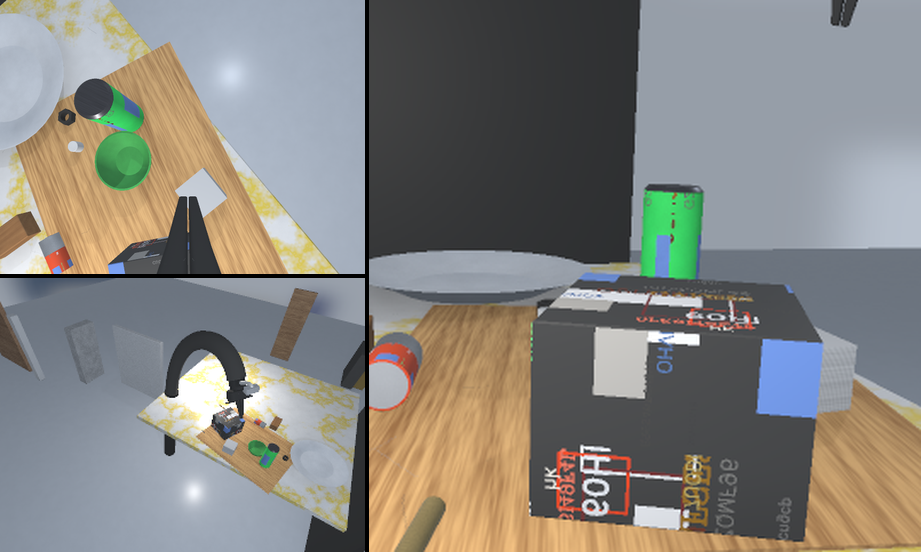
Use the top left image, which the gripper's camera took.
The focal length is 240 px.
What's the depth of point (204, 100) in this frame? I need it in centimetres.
I'd estimate 105.5 cm.
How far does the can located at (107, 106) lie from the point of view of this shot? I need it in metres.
Depth: 0.302 m.
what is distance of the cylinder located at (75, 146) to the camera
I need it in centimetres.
It's roughly 42.4 cm from the lens.
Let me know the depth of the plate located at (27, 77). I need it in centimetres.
Its depth is about 47.3 cm.
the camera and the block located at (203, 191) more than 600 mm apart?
No.
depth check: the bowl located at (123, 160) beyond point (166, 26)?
No.
